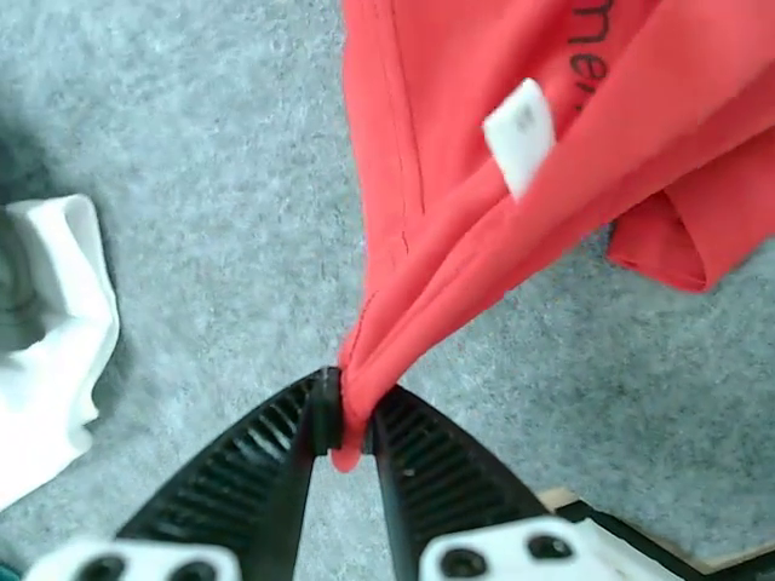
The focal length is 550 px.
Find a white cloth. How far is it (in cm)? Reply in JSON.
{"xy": [46, 378], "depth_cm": 21.2}
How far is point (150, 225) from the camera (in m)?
0.215
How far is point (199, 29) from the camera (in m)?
0.200
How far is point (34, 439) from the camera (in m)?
0.212
